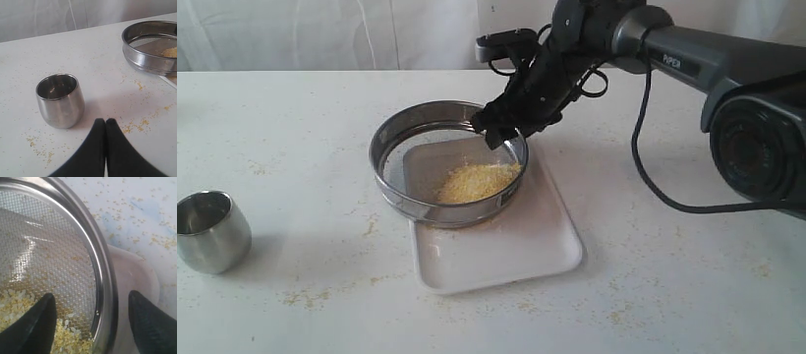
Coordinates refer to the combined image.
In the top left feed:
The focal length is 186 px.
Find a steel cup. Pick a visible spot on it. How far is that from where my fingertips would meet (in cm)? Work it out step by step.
Where the fingertips would meet: pixel (105, 132), depth ~ 12.0 cm
Steel cup: pixel (59, 100), depth ~ 26.3 cm
Forward = object depth - fingertip depth = 26.3 - 12.0 = 14.3 cm
Right of the fingertips ~ -6.2 cm
Down from the fingertips ~ -0.7 cm
Straight-line distance = sqrt(forward**2 + right**2 + down**2) = sqrt(14.3**2 + (-6.2)**2 + (-0.7)**2) = 15.6 cm
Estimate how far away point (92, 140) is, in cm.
8.8
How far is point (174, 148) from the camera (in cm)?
27.0
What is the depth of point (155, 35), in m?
0.552
